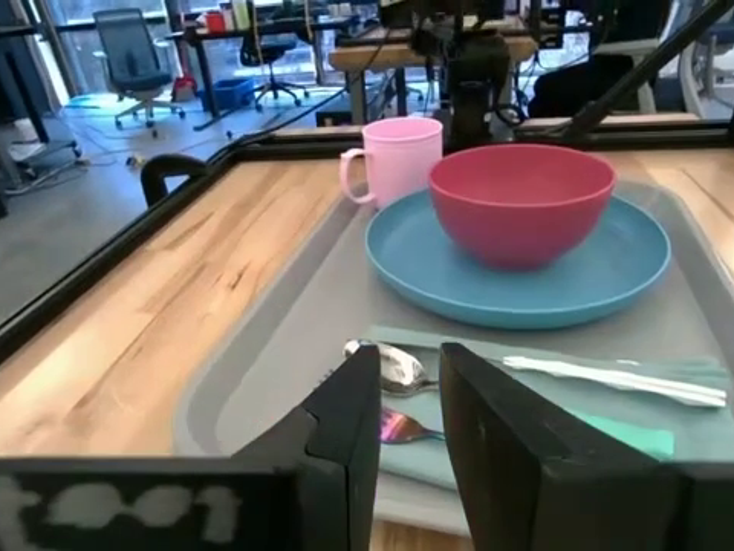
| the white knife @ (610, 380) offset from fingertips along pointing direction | 169 millimeters |
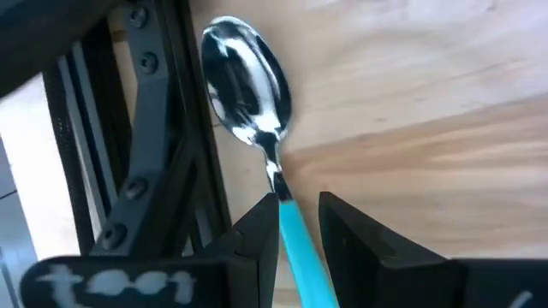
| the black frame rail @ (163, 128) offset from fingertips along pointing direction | 32 millimeters |
